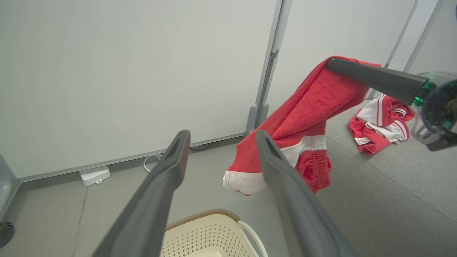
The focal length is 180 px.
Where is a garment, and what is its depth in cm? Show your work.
Location: (378, 127)
Edge pixels: (372, 100), (391, 142)
Span in pixels = sqrt((391 - 372)^2 + (142 - 100)^2) = 46 px
Real span ≈ 12.1 cm
Depth = focal length * real span / span in pixels = 180 * 12.1 / 46 = 47.3 cm
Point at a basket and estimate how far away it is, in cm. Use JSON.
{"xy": [207, 235], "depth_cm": 46.7}
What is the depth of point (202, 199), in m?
0.650
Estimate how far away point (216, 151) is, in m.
0.896
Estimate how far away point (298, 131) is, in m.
0.181
